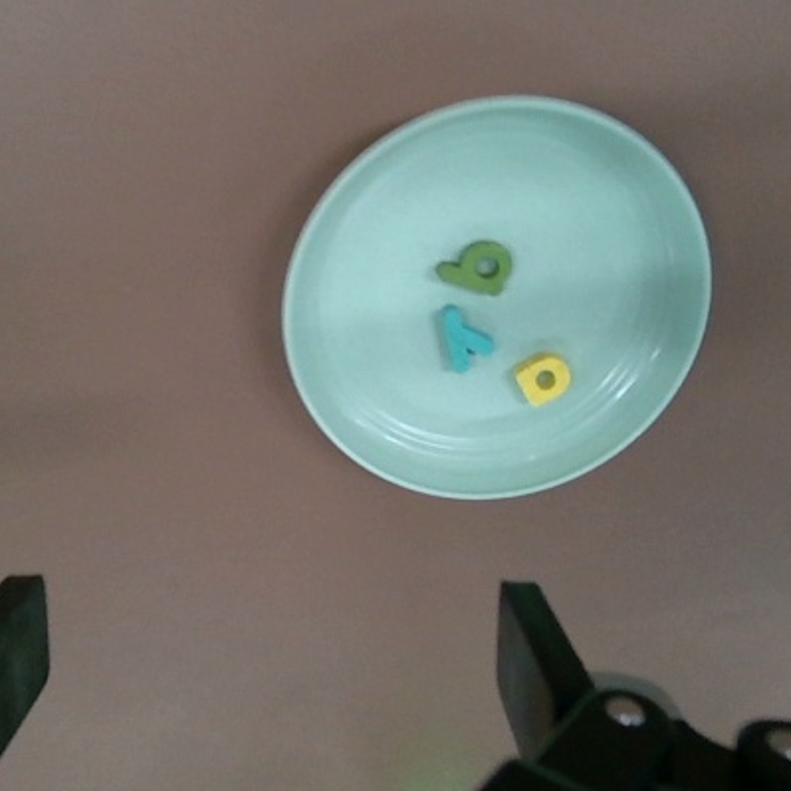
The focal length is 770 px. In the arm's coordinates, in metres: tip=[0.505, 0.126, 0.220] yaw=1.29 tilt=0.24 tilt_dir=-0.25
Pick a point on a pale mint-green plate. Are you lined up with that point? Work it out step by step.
Pale mint-green plate: pixel (548, 177)
Where the gripper would land: (297, 295)
Offset right in the image ≈ 0.116 m
Offset up in the image ≈ 0.050 m
Image right, in the arm's axes = (cos(yaw), sin(yaw)) = (cos(1.29), sin(1.29)) = (0.277, 0.961)
Image up, in the arm's axes = (-sin(yaw), cos(yaw)) = (-0.961, 0.277)
Move = offset right × image right + offset up × image up = 0.116 × (0.277, 0.961) + 0.050 × (-0.961, 0.277) = (-0.016, 0.125) m
Goal = tip + move = (0.505, 0.126) + (-0.016, 0.125) = (0.489, 0.251) m
Distance to move = √((-0.016)² + 0.125²) = 0.126 m
Lined up (within 0.02 m)? 0.126 ≥ 0.02, so no
